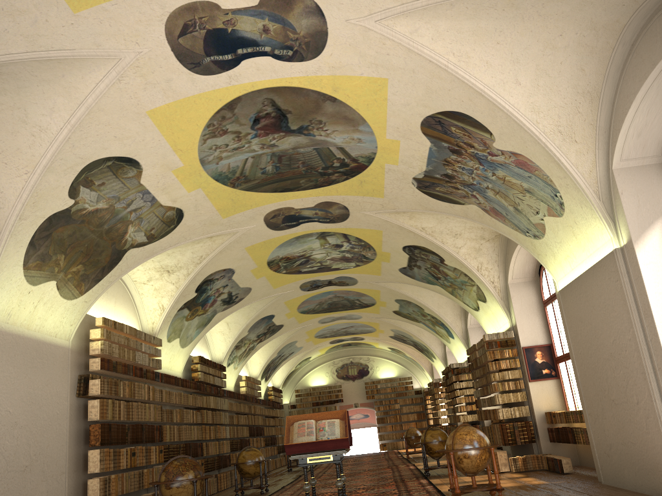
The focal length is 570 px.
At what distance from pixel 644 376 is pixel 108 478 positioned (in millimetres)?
11190

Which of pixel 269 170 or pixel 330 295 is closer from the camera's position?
pixel 269 170

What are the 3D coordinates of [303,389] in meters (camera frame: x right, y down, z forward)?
(-1.97, 9.31, 41.13)

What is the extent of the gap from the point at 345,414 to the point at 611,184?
6526mm

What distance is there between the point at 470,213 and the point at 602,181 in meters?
4.24

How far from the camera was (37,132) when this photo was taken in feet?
30.6

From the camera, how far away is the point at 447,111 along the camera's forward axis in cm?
1025

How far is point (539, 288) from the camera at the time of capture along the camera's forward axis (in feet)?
55.7

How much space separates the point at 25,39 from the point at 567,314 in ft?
36.1

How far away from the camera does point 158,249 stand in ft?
47.6

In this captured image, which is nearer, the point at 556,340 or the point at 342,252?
the point at 556,340

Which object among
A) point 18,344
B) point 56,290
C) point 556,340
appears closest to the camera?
point 18,344

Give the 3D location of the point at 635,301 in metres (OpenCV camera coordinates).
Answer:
(4.95, 0.69, 9.33)

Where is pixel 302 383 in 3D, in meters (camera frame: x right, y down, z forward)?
(-2.06, 9.14, 42.06)

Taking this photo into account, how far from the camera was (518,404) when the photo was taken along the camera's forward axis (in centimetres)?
1727

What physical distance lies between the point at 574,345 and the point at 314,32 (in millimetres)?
8221

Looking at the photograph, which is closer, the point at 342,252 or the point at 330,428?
the point at 330,428

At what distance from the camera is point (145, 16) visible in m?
8.03

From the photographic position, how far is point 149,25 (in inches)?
323

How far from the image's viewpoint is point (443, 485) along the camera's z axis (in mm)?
14259

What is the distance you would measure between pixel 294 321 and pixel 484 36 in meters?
22.0

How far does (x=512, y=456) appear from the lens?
18.9 m

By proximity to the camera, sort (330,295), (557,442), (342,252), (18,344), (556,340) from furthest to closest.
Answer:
(330,295)
(342,252)
(556,340)
(557,442)
(18,344)
